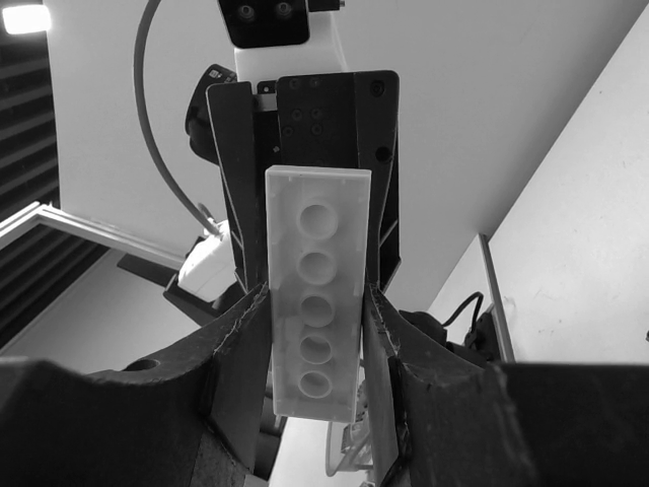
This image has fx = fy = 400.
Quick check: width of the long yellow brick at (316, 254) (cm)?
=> My estimate is 3.1 cm.
